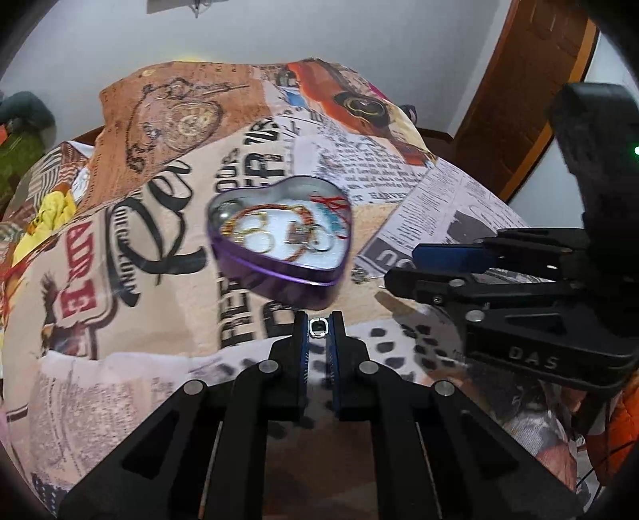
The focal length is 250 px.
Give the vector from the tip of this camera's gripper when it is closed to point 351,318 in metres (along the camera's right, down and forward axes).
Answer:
(0.019, 0.002, 0.014)

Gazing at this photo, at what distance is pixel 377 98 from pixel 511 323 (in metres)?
0.685

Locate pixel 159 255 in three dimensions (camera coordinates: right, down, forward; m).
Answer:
(-0.135, -0.002, 0.174)

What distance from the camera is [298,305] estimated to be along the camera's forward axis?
5.62 inches

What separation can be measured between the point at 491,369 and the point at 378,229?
14.4 cm

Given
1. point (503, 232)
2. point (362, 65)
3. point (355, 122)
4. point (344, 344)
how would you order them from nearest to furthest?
point (344, 344)
point (503, 232)
point (355, 122)
point (362, 65)

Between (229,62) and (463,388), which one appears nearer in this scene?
(463,388)

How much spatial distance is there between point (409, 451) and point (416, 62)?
1910 mm

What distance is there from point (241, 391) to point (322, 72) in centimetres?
76.6

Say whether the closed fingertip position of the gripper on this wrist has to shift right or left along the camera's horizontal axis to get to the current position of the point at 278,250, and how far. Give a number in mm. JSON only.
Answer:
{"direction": "left", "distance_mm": 24}

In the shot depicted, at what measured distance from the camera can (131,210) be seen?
174 millimetres

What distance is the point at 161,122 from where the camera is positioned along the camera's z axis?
1.153 ft

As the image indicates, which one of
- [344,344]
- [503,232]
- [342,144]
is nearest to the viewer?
[344,344]

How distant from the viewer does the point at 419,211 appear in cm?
22.7

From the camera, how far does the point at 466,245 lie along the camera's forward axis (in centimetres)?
13.7

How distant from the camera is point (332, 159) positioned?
25.9 cm

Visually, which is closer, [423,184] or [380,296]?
[380,296]

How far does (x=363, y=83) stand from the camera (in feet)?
1.920

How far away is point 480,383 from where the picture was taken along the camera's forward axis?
11.2 centimetres

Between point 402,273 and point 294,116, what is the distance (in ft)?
1.063

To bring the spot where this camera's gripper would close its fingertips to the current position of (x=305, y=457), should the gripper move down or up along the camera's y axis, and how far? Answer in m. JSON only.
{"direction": "down", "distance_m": 0.053}

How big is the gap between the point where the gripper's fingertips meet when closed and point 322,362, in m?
0.023

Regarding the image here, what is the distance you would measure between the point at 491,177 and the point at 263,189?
2.013m

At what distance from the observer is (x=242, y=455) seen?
0.139 feet

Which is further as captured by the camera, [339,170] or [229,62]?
[229,62]

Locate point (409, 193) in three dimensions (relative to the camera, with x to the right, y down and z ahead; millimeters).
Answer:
(97, -69, 245)

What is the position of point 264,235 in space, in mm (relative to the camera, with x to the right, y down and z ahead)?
(-35, -14, 153)
